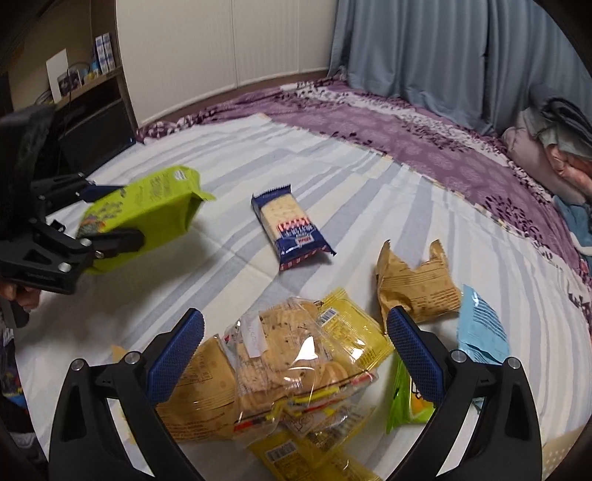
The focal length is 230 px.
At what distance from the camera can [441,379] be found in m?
0.055

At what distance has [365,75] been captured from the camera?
3.404 feet

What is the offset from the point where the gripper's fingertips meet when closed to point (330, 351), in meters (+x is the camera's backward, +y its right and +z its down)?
(0.016, 0.018, 0.022)

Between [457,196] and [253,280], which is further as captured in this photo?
[457,196]

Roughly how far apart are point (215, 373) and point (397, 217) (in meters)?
0.277

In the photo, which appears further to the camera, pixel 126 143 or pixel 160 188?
pixel 126 143

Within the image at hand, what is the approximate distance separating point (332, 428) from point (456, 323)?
0.508ft

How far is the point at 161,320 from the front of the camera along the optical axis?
17.1 centimetres

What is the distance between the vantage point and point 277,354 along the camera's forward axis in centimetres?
11.7

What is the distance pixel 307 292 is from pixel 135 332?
0.166 m

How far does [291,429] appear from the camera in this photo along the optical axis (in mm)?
105

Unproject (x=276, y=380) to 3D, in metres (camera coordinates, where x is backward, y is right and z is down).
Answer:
(-0.105, -0.010, 0.072)

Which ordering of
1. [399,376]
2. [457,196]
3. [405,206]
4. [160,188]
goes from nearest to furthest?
[399,376]
[160,188]
[405,206]
[457,196]

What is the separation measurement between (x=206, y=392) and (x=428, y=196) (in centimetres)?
50.4

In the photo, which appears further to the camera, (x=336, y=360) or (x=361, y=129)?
(x=361, y=129)

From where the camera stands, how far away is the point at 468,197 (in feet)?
1.510

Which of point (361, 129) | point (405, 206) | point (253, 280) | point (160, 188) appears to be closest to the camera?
point (160, 188)

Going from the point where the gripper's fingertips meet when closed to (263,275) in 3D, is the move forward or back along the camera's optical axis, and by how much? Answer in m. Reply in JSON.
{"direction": "forward", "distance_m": 0.081}

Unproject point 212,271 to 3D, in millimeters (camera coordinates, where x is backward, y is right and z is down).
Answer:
(-211, -80, 27)

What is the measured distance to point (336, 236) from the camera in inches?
9.92

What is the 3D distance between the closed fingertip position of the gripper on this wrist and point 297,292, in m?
0.070

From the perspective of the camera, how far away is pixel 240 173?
1.143 feet

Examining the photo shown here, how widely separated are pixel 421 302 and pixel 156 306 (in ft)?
0.764

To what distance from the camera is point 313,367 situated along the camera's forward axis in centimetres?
10.8

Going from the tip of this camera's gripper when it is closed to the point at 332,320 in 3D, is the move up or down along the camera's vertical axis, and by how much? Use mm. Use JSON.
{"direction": "down", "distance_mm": 24}

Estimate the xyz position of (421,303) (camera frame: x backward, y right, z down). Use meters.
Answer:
(-0.160, 0.101, 0.048)

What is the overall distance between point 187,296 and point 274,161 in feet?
0.946
